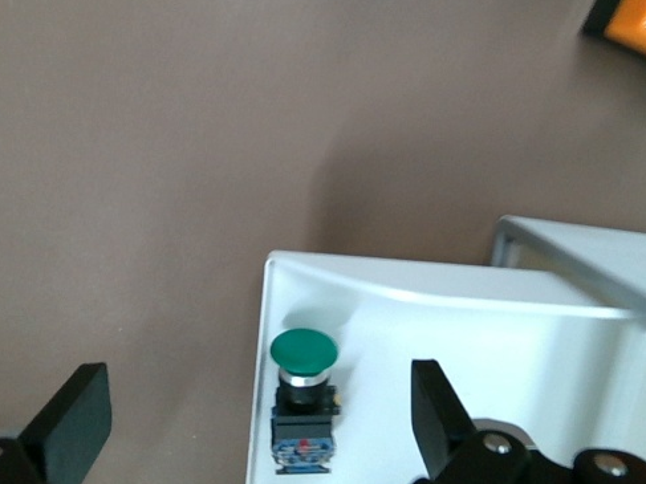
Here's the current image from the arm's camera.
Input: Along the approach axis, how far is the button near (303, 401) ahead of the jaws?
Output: 114 millimeters forward.
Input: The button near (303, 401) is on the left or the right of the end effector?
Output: Hmm, right.
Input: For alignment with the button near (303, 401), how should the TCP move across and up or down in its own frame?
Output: Shift 17 millimeters right and 75 millimeters down.
